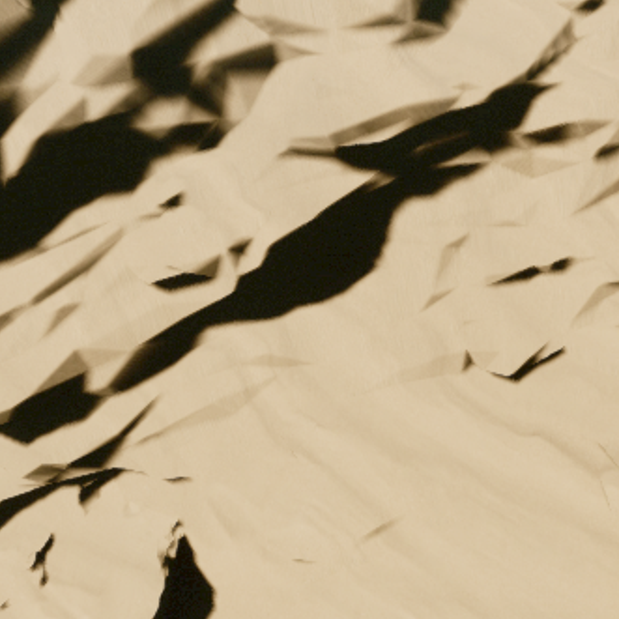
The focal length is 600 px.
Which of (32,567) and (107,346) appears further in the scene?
(32,567)

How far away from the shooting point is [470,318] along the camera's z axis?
38.1ft

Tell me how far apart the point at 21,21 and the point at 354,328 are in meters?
7.77

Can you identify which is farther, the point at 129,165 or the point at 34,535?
the point at 34,535

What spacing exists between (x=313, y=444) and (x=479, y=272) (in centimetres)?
462

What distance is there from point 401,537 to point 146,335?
611cm

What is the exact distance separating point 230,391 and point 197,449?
1.52 meters

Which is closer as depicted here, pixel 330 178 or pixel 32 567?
pixel 330 178

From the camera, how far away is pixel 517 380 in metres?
12.2

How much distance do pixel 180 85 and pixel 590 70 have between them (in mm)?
6859

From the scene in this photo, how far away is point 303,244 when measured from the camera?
11059 mm

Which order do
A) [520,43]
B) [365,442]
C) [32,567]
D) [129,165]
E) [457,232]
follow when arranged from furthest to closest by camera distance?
[32,567]
[365,442]
[457,232]
[129,165]
[520,43]

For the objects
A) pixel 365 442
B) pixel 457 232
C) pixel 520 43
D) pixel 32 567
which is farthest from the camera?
pixel 32 567

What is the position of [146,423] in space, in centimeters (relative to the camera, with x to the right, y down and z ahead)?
(-332, 223, 1247)

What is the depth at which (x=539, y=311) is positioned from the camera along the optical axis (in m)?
11.5

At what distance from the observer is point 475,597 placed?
435 inches

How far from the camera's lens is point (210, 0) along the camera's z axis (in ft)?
27.4

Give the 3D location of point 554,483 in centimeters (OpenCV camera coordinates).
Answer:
(451, 312, 1152)

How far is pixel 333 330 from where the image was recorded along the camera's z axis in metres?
12.1

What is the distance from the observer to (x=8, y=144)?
9.23 m

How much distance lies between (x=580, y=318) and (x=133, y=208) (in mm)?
8567

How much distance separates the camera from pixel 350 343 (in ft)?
39.4

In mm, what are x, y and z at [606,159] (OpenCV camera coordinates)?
(5240, -2689, 10377)
